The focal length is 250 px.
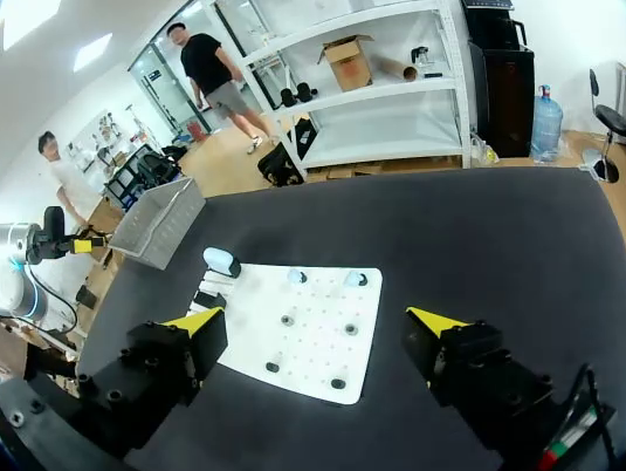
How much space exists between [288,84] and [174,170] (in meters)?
1.619

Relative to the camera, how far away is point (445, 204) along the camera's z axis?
30.6cm

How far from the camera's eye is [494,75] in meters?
0.825

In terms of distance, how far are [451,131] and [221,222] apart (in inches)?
57.53

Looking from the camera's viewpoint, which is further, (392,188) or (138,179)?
(138,179)

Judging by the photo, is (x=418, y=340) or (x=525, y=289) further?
(x=525, y=289)

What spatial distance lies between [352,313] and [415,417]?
0.137m

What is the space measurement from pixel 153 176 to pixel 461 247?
281.2cm

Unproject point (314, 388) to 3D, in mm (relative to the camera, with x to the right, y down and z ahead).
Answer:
(0, 162, 226)

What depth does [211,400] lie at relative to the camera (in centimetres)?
25.8

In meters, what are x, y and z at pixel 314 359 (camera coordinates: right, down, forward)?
(0.000, 0.136, 0.248)

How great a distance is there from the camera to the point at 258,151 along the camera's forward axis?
2.548 meters

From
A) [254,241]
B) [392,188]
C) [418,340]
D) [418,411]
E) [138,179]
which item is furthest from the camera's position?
[138,179]

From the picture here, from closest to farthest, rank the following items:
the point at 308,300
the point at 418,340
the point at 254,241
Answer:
the point at 418,340
the point at 308,300
the point at 254,241

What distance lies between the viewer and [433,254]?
0.891 ft

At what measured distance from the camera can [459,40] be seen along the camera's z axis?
38.42 inches

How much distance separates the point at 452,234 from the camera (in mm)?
275

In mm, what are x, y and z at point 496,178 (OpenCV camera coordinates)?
(276, -84, 291)

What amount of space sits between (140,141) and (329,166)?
4.139m

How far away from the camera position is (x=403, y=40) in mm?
1123

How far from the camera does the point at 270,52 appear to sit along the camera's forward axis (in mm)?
1056

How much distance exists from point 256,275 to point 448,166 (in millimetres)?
1413

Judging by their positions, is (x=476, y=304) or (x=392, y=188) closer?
(x=476, y=304)
